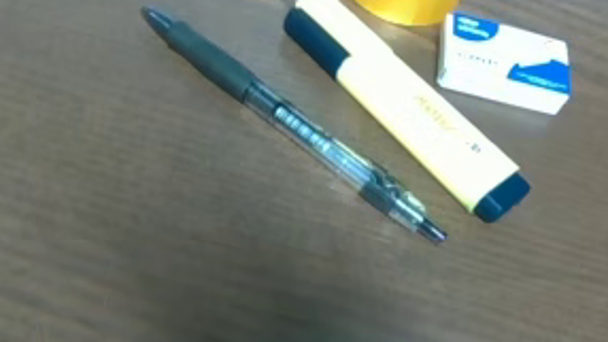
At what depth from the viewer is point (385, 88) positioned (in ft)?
0.861

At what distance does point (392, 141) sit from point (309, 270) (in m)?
0.067

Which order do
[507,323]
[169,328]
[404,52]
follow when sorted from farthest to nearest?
[404,52] > [507,323] > [169,328]

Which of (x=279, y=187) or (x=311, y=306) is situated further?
(x=279, y=187)

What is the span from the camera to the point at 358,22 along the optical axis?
276 millimetres

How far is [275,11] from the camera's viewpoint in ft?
0.966

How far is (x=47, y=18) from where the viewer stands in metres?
0.268

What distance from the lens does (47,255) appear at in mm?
210

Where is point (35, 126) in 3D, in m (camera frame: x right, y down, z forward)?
(-0.092, -0.015, 0.238)

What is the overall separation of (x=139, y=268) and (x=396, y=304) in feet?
0.272

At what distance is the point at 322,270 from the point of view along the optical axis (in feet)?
0.740

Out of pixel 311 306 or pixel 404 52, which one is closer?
pixel 311 306

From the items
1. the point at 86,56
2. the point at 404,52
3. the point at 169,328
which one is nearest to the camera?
the point at 169,328

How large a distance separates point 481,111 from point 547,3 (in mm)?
91

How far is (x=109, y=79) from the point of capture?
25.6 cm

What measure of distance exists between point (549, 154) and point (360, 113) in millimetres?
79

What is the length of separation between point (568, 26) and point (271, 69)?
15.3 centimetres

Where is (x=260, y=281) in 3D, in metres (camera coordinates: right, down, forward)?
(-0.014, 0.035, 0.219)

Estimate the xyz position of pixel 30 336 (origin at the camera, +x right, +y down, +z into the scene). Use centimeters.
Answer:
(-7.8, 4.7, 19.5)

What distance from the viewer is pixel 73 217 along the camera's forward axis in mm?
220

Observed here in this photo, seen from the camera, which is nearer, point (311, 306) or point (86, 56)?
point (311, 306)

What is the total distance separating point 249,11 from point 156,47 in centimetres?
4.5

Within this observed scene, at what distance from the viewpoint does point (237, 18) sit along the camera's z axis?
28.8cm
